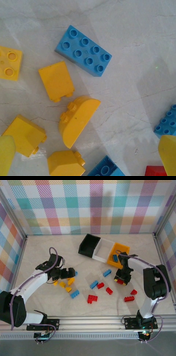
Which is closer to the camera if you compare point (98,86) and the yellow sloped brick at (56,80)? The yellow sloped brick at (56,80) is nearer the lens.
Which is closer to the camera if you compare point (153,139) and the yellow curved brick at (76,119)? The yellow curved brick at (76,119) is nearer the lens.
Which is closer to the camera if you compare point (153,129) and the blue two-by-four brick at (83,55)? The blue two-by-four brick at (83,55) is nearer the lens.
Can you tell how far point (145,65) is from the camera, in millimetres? Roughly 225 mm.
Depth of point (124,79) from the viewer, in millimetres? Somewhere near 213 mm.
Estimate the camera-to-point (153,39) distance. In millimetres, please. Point (153,39) sits about 226 mm away.
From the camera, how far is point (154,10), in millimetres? Roughly 223 mm.
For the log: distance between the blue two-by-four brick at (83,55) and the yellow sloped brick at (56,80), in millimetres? Looks like 42 mm.
